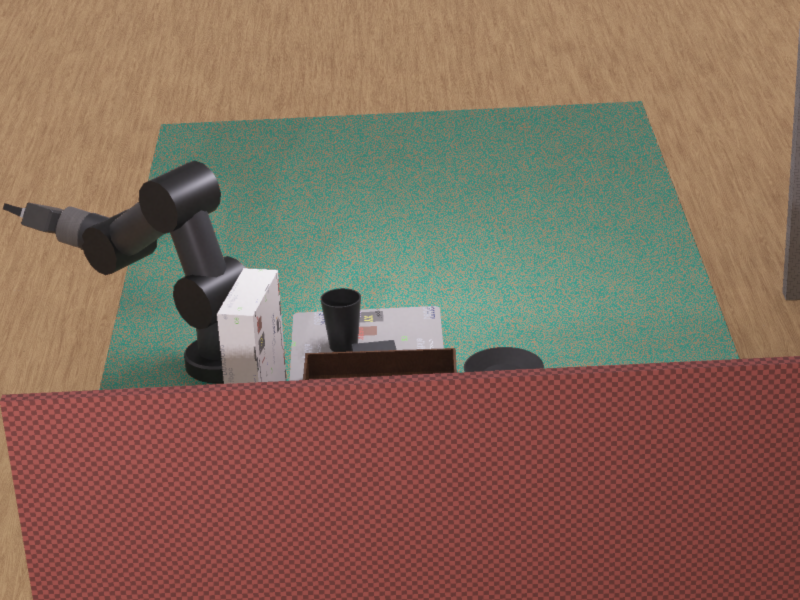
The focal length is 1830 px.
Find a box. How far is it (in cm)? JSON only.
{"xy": [252, 329], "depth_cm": 304.8}
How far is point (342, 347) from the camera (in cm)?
336.7
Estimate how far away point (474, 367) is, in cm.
328.6
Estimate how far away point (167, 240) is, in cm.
382.8
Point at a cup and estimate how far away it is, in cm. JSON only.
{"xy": [341, 317], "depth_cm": 332.9}
